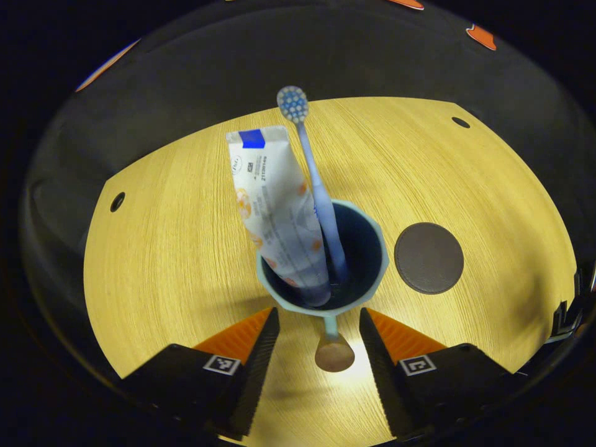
From where this photo was taken, how far away is the point at 433,118? Answer in meters. No need to be exact.

0.38

How far back from the lens is the point at 448,161? Answer in meters. No need to be exact.

0.30

The point at 186,107 vs the point at 232,223: is the first one farther from the camera? Reply YES or NO.

YES

distance from the point at 433,118 to the point at 232,223? Answer in meters. No need to be exact.

0.58

